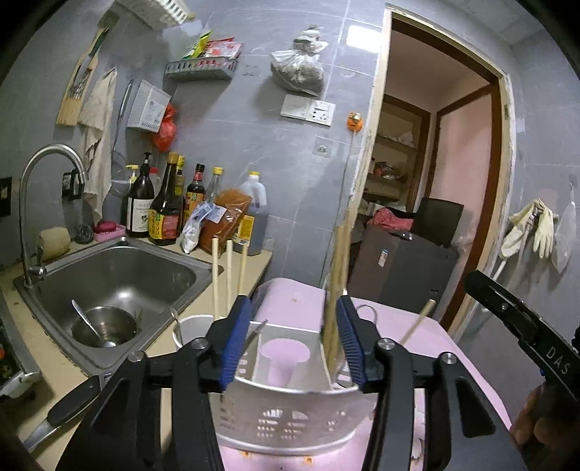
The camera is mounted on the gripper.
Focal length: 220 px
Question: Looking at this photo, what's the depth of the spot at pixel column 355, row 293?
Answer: about 150.7 centimeters

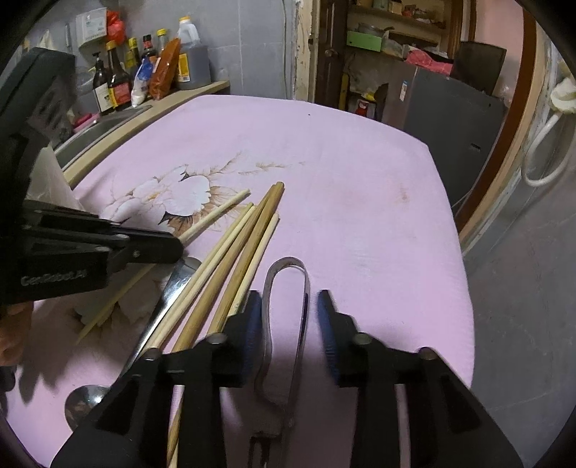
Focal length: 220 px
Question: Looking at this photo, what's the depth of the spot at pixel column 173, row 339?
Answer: about 10.9 centimeters

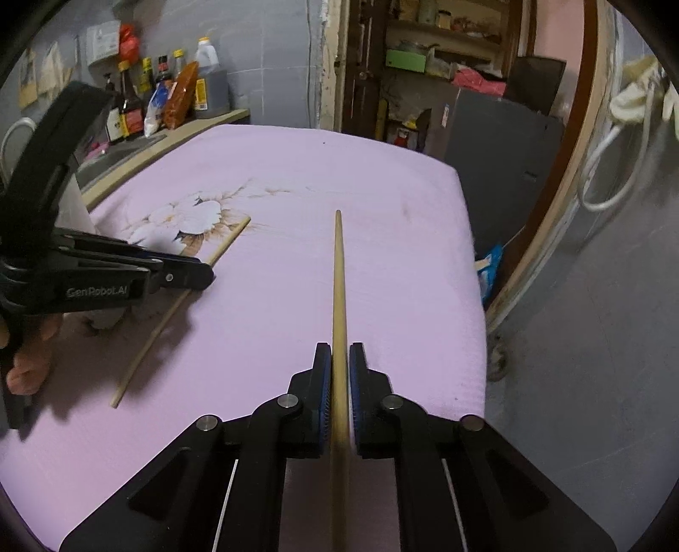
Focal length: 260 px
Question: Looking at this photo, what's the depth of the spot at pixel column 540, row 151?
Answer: about 70.4 centimeters

